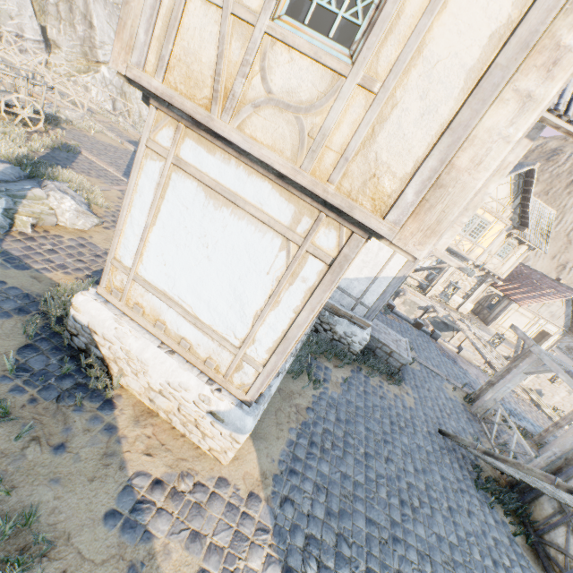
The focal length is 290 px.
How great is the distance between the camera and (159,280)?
4109 millimetres

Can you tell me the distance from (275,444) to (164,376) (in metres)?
2.33

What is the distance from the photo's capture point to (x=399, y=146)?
258cm

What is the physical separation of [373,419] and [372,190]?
608 centimetres

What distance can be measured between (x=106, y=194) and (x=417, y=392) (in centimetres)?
1217

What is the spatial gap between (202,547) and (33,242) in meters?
6.62

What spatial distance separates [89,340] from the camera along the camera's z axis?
4512 millimetres

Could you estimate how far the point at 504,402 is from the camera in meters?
12.3

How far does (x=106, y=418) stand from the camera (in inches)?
159

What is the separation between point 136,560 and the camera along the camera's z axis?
306 centimetres

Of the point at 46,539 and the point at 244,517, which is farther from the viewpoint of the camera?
the point at 244,517

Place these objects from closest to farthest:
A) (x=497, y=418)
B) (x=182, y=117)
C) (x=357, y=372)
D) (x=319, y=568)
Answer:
(x=182, y=117)
(x=319, y=568)
(x=357, y=372)
(x=497, y=418)

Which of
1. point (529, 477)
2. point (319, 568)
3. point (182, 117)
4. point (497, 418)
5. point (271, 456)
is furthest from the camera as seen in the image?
point (497, 418)

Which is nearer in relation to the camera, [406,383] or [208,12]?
[208,12]

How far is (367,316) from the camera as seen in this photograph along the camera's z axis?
27.4 ft

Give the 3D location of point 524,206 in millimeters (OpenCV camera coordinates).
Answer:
(14403, -4855, 17359)

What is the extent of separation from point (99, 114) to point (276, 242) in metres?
21.3

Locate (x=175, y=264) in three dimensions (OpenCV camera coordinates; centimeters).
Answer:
(-152, -30, 395)

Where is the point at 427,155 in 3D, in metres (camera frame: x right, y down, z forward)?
(1.24, -1.15, 2.51)

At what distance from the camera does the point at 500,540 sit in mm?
5836

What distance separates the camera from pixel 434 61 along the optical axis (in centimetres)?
234

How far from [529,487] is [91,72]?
4210 cm

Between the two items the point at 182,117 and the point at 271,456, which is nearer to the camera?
the point at 182,117
